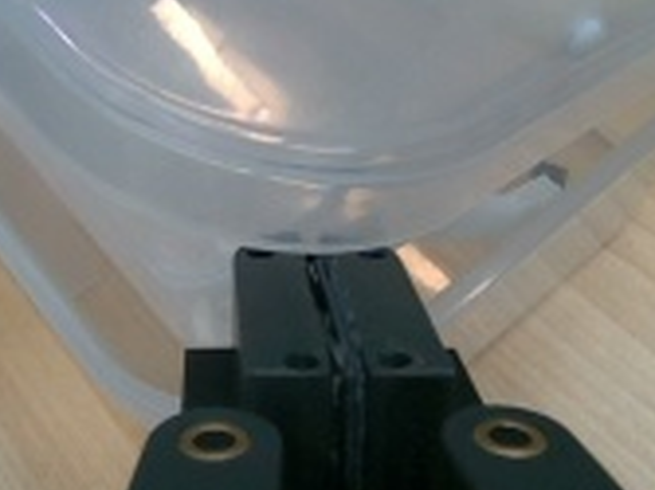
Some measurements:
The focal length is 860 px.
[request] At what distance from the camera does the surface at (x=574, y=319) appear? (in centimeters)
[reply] 26.3 centimeters
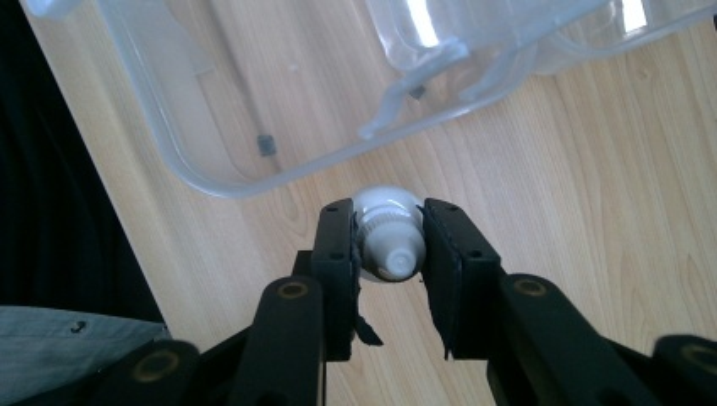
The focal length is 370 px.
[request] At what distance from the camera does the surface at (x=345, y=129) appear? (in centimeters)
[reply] 27.4 centimeters
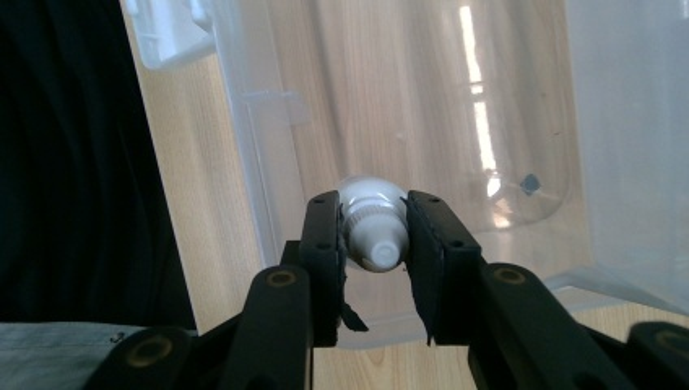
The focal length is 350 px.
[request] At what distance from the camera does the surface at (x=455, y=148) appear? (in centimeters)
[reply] 22.8 centimeters
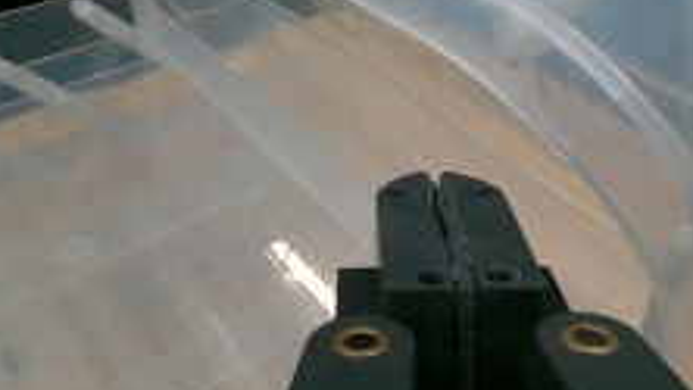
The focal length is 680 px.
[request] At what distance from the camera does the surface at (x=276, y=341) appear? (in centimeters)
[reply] 30.6 centimeters
